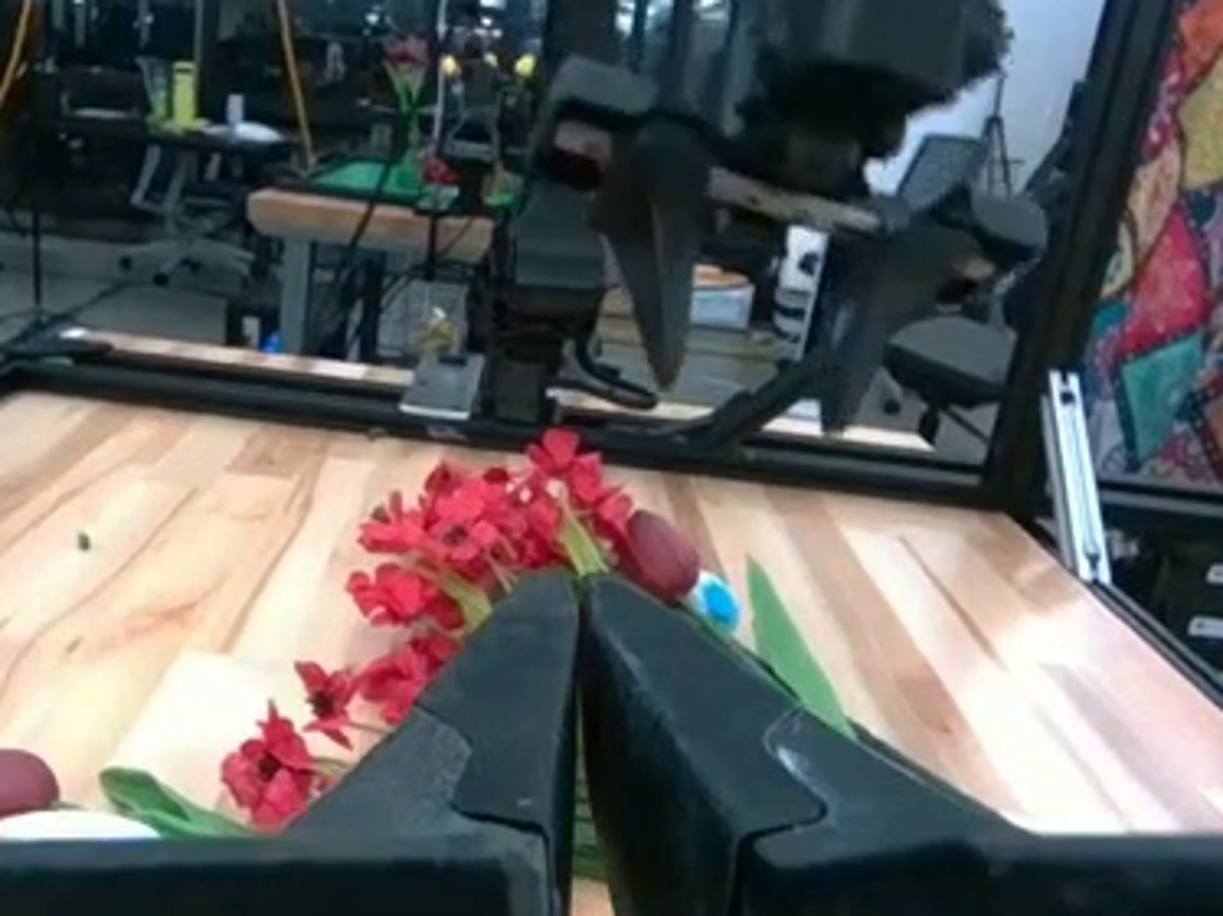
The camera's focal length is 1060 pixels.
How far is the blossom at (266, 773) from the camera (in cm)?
33.8
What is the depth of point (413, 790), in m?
0.064
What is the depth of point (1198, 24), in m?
2.942
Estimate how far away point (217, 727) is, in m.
0.410
